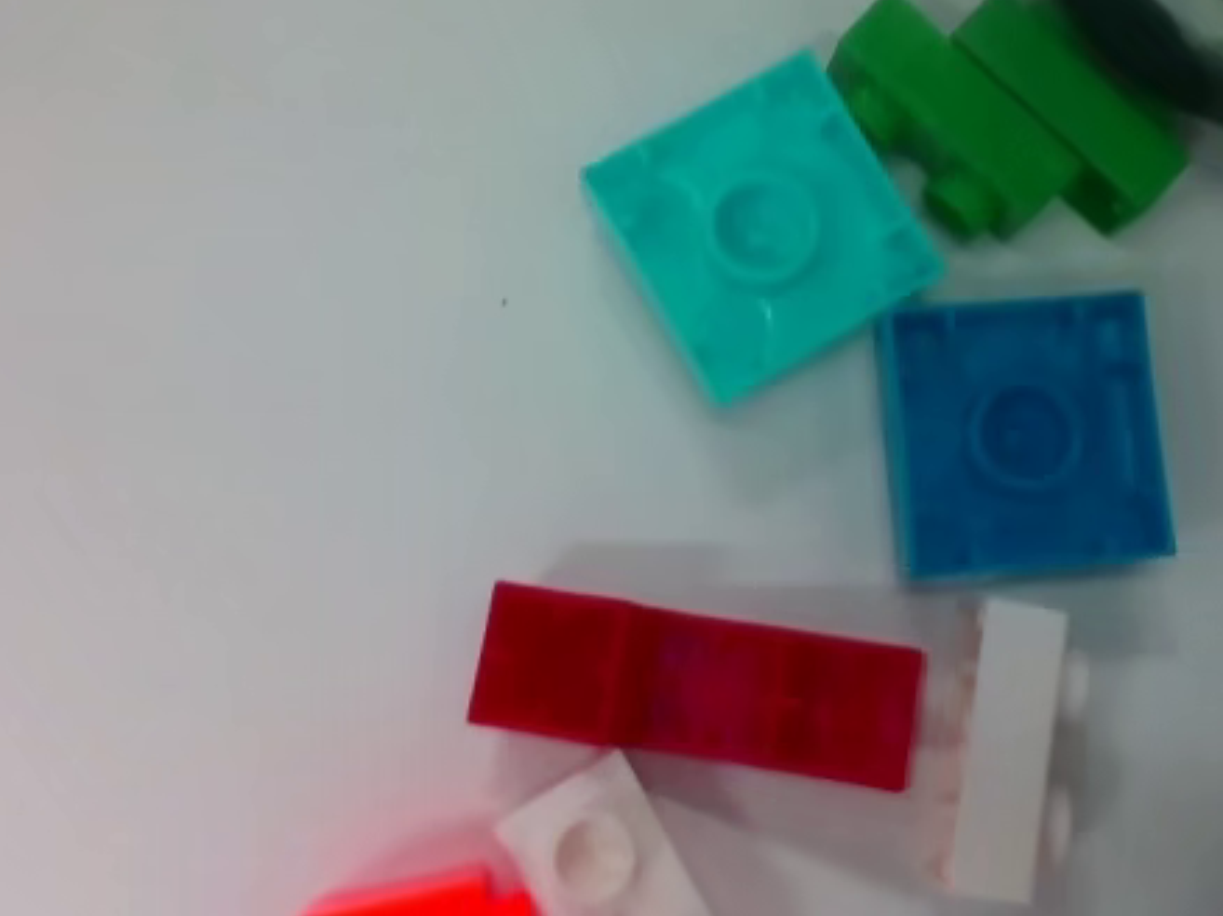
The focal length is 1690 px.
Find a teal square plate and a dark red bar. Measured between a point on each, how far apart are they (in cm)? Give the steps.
Teal square plate: pixel (758, 219), depth ≈ 19.6 cm
Dark red bar: pixel (691, 682), depth ≈ 18.4 cm
Difference across the image ≈ 5.1 cm
Depth difference = 19.6 - 18.4 = 1.2 cm
Total distance = √(difference across the image² + depth difference²) = √(5.1² + 1.2²) = 5.2 cm
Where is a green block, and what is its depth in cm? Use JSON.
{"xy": [1001, 107], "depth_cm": 20.0}
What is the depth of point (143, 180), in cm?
19.6
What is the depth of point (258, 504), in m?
0.190
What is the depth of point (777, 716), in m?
0.185
